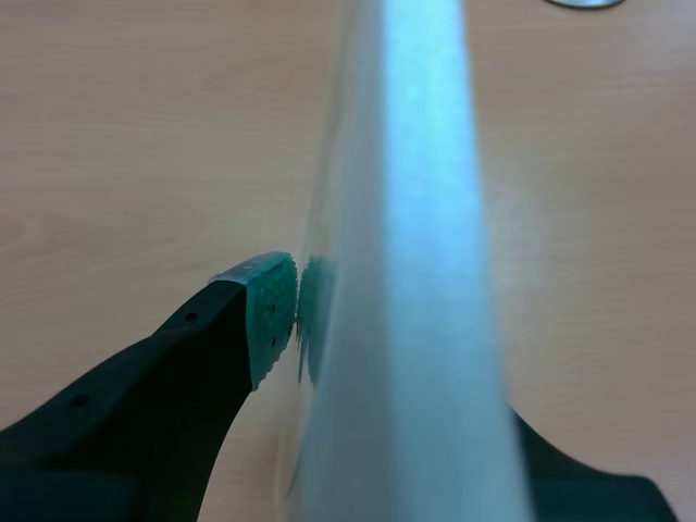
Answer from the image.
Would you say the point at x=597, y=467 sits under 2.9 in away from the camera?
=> no
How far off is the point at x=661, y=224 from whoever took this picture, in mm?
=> 224
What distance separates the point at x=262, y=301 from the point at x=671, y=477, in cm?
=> 18.2
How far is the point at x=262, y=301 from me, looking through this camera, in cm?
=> 10.5
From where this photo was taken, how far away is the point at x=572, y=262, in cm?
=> 21.3
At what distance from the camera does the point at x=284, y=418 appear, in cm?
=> 17.7
